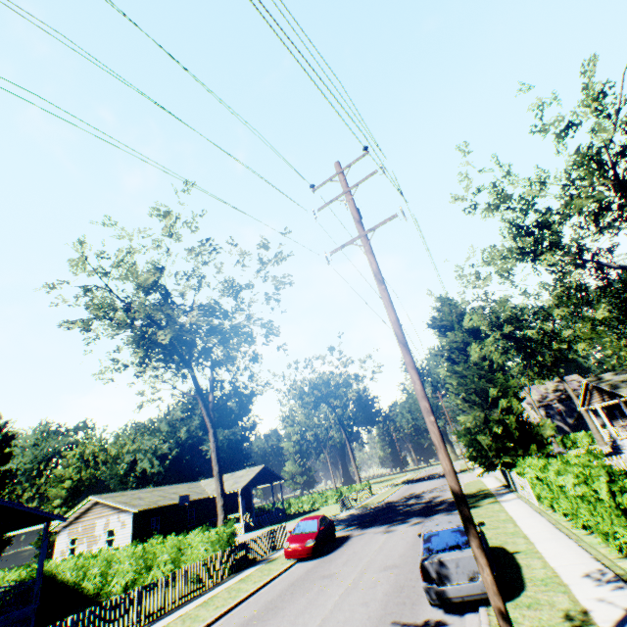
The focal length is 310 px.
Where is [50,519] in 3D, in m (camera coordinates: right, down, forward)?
(-14.08, 11.04, 16.78)

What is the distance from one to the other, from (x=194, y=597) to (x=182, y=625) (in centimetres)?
380

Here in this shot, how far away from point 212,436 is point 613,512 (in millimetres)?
21036

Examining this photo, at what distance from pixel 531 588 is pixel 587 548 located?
324cm

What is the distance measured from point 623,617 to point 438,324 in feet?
79.2

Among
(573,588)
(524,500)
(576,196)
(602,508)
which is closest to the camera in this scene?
(573,588)

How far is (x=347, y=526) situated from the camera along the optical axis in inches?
933

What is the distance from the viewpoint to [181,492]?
3700cm

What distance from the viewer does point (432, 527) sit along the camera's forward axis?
30.8 ft

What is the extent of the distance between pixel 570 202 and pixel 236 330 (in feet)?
83.8

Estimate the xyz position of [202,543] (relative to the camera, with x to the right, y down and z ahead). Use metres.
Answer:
(-6.19, 12.79, 17.45)

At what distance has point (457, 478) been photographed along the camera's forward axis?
567 cm

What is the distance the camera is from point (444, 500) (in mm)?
25703

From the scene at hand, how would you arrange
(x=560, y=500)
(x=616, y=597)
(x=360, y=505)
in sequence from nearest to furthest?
(x=616, y=597) < (x=560, y=500) < (x=360, y=505)

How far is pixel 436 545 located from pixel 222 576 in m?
13.2

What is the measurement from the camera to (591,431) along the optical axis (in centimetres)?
3994

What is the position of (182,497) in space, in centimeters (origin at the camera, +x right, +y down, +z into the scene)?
(-1379, 1937, 3306)

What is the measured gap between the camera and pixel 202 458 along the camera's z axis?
195 ft

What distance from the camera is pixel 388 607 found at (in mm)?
8844

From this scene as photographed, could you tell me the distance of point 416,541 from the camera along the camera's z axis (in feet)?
49.6

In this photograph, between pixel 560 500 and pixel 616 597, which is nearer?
pixel 616 597

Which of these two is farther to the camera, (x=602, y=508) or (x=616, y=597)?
(x=602, y=508)

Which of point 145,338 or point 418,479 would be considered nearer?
point 145,338
